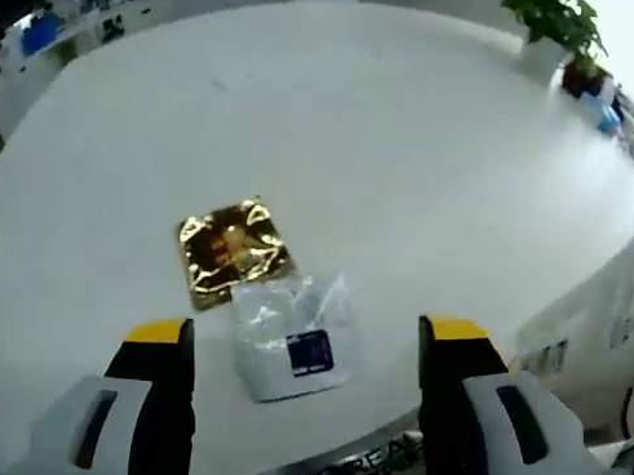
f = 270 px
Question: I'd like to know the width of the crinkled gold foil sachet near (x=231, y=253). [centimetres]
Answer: 6.3 cm.

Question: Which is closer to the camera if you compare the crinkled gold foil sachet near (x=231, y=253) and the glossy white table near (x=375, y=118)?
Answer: The crinkled gold foil sachet.

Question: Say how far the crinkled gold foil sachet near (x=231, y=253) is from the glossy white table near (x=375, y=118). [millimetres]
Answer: 190 mm.

